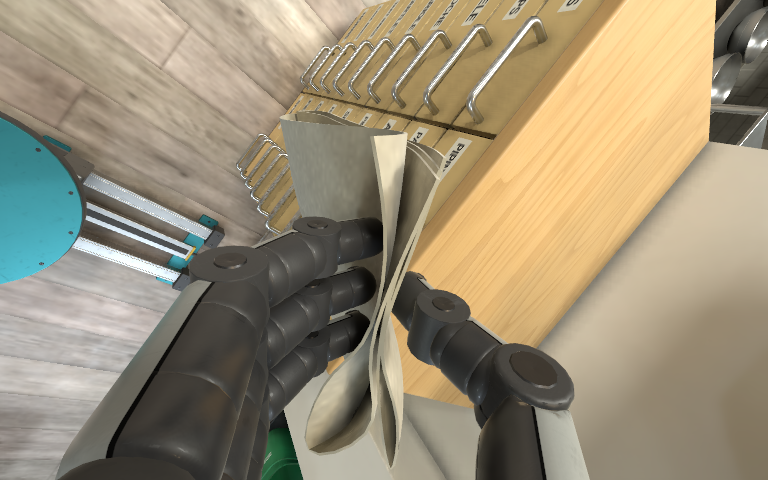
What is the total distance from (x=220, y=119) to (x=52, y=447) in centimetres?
145.4

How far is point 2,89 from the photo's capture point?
794 millimetres

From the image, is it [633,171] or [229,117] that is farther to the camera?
[229,117]

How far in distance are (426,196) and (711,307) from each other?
67.9cm

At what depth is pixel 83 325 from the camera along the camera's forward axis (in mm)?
1111

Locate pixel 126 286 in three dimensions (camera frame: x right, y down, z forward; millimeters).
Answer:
(-920, 166, 1124)

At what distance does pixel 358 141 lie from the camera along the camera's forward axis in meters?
0.143

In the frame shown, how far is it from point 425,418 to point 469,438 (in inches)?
4.39

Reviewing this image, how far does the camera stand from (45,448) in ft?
4.041

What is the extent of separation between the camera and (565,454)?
2.57 inches

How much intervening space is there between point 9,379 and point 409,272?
5.450 ft

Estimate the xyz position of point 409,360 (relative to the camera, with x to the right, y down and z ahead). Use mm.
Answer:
(36, 168, 439)

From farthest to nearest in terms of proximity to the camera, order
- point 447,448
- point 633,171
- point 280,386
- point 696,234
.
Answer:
1. point 447,448
2. point 696,234
3. point 633,171
4. point 280,386

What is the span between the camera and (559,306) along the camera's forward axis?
0.607m

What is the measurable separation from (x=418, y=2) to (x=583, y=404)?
910mm

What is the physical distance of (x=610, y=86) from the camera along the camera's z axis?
39.5cm

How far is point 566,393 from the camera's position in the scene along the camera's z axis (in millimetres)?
81

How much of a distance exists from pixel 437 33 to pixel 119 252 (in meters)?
1.151

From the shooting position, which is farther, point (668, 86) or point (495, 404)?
point (668, 86)

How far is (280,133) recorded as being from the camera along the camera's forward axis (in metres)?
0.973

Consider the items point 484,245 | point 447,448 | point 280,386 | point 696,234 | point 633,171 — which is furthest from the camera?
point 447,448

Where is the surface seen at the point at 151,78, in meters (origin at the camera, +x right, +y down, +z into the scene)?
(-0.680, -0.472, 0.920)

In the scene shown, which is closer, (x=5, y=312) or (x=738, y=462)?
(x=738, y=462)
